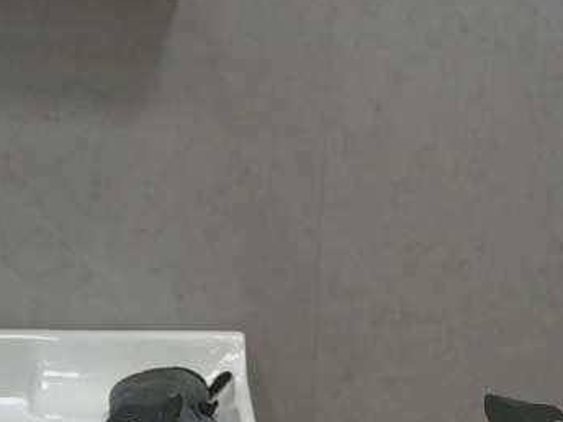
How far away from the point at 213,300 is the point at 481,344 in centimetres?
33.4

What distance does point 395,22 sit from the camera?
73.3cm

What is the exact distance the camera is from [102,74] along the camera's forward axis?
69.5 centimetres

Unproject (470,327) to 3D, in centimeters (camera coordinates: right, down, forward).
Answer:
(23.2, 14.4, 76.9)

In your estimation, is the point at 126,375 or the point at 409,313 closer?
the point at 126,375

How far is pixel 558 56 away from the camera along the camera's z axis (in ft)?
2.50

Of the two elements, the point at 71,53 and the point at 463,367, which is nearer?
the point at 71,53

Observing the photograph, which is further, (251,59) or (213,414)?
(251,59)

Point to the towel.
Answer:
(169, 404)

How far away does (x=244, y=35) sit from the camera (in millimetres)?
712

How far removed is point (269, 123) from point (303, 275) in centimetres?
17.7

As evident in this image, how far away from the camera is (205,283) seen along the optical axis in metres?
0.72

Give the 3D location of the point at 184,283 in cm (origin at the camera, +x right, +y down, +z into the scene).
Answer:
(-10.9, 8.3, 72.0)

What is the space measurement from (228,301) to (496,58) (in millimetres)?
421

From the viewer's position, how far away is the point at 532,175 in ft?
2.51

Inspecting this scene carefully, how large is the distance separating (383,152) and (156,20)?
0.943 ft

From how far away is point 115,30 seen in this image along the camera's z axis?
69.4 centimetres

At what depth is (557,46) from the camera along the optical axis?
75.9cm
